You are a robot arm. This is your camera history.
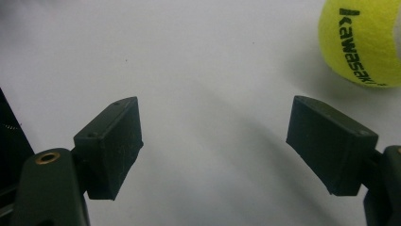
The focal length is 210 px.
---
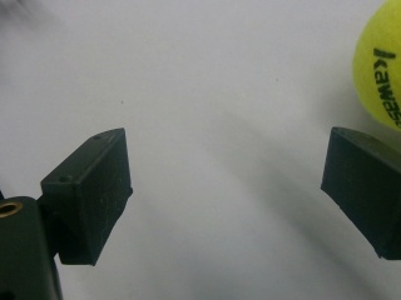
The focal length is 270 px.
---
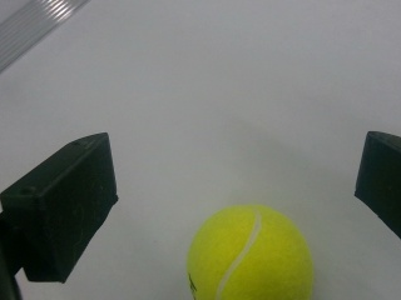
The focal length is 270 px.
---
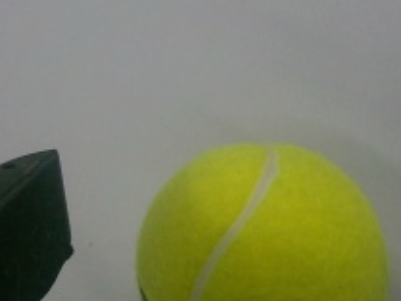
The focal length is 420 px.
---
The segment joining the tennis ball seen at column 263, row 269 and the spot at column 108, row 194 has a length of 0.10 metres.
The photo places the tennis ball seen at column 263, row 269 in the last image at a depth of 0.08 metres.
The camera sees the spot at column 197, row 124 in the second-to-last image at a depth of 0.23 metres.
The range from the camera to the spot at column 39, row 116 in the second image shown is 0.23 metres.
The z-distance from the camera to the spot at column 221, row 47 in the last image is 0.19 metres.
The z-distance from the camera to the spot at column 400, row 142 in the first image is 0.11 metres.
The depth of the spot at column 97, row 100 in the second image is 0.21 metres.
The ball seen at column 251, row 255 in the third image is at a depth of 0.12 metres.
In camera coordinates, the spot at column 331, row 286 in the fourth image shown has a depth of 0.08 metres.
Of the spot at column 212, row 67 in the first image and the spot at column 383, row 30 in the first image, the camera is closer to the spot at column 383, row 30 in the first image.
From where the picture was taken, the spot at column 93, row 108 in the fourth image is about 0.19 metres away.
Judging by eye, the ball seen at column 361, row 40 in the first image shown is 0.09 metres from the camera.
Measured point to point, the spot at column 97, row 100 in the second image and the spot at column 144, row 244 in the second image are 0.12 metres apart.
